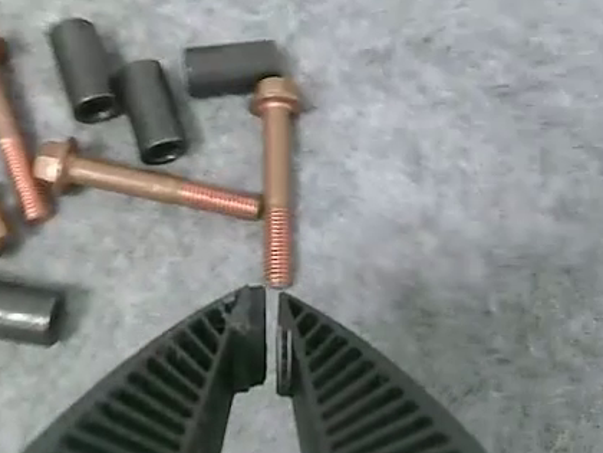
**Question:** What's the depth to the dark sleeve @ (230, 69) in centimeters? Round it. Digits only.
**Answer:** 23

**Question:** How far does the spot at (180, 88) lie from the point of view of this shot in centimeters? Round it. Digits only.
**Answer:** 24

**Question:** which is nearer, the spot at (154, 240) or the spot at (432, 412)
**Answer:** spot at (432, 412)

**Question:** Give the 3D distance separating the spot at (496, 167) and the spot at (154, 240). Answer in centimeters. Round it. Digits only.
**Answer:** 13

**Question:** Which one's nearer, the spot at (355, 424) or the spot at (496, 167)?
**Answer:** spot at (355, 424)

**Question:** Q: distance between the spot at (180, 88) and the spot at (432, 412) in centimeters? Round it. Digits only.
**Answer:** 18

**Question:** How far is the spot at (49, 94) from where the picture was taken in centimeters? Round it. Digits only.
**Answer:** 24

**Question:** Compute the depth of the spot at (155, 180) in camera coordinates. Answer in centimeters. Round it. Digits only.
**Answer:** 22

